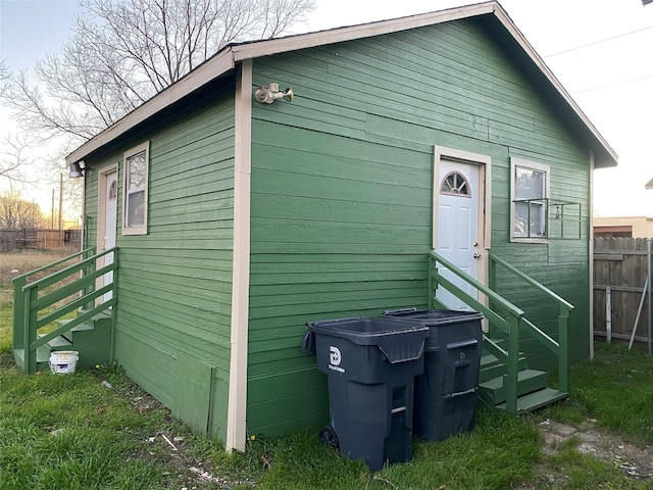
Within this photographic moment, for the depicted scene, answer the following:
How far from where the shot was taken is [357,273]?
449 cm

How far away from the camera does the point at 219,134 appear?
411cm

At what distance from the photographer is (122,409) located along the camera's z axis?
4578mm

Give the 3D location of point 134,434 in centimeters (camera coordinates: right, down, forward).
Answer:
(-159, 157, 407)

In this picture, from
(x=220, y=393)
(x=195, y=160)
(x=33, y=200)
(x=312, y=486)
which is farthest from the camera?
(x=33, y=200)

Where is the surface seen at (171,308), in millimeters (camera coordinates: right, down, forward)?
(-1557, 642, 4949)

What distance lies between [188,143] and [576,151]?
5624 mm

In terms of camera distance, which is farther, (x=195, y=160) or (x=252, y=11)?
(x=252, y=11)

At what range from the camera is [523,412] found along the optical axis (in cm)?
450

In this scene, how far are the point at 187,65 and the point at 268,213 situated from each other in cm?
1630

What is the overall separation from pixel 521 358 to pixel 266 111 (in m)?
3.69

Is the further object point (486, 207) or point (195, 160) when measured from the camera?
point (486, 207)

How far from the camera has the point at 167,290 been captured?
5070 millimetres

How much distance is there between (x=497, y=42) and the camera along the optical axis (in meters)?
6.04

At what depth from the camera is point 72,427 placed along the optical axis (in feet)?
13.0

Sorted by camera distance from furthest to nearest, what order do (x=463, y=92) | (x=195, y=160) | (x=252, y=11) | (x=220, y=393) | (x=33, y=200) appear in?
(x=33, y=200) > (x=252, y=11) > (x=463, y=92) > (x=195, y=160) > (x=220, y=393)

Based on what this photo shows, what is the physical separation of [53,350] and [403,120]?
4932 mm

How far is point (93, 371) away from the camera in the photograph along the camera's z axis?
6016 mm

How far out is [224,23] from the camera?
18.0 meters

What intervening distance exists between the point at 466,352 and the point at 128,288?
13.7 feet

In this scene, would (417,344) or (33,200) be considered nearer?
(417,344)

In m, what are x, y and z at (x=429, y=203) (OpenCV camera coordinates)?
(1.07, -0.43, 5.13)

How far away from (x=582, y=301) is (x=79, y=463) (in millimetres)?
6713
